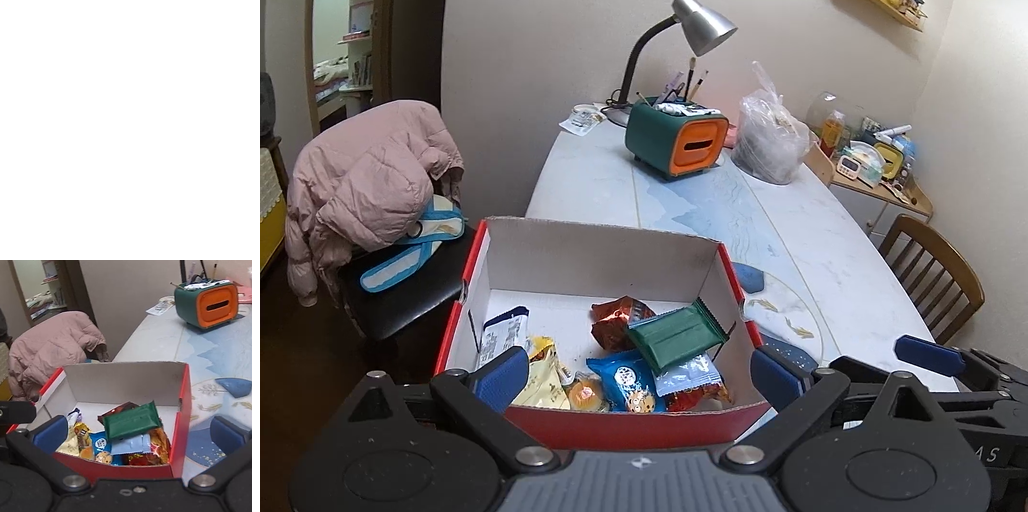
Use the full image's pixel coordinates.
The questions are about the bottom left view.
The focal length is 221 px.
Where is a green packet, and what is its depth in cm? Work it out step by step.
Pixel: (133, 420)
Opposite edges: (105, 431), (158, 414)
Apparent size = sqrt((158 - 105)^2 + (431 - 414)^2) = 56 px
True size: about 8.3 cm
Depth = focal length * true size / apparent size = 221 * 8.3 / 56 = 32.8 cm
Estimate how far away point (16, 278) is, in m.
1.808
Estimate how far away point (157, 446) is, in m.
0.304
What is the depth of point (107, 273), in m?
1.205
